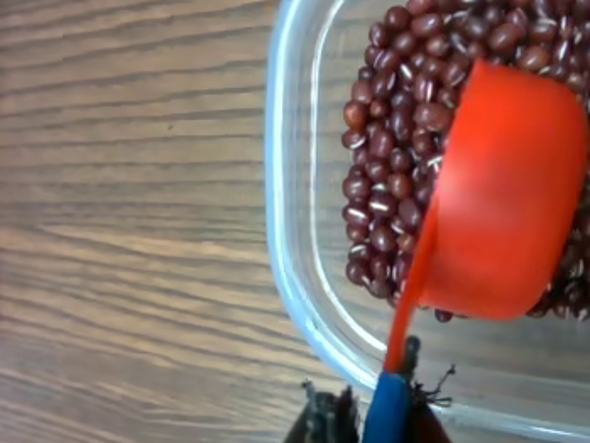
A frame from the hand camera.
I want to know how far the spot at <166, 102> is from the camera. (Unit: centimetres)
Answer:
22.9 cm
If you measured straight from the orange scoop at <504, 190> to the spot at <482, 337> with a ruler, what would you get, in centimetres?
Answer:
9.3 cm
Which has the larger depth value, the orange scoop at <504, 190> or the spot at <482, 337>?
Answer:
The spot at <482, 337>
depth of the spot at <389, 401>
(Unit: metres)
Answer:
0.077 m
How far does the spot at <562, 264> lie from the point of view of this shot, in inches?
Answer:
5.8 in
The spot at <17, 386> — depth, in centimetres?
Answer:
27.9 cm
